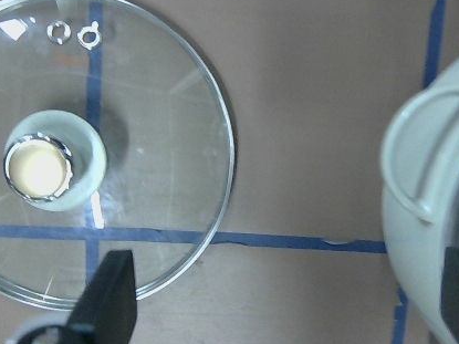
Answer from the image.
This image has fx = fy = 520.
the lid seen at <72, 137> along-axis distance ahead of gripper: 17.9 centimetres
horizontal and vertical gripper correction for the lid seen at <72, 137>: left by 13.1 centimetres, up by 0.3 centimetres
